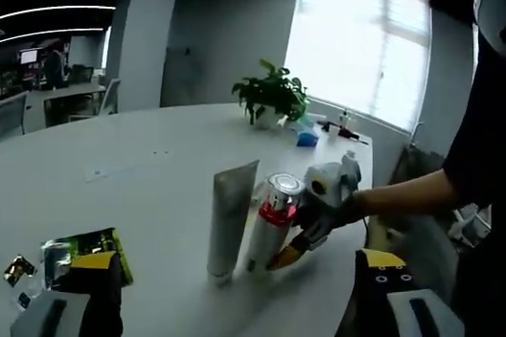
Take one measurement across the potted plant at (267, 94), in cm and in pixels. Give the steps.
Physical size ≈ 31.7 cm
Opposite edges: (251, 77), (292, 120)
Size in the image = sqrt((292 - 251)^2 + (120 - 77)^2) = 59 px
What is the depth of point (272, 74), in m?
1.03
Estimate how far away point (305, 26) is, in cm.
212.3
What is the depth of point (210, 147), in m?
0.70
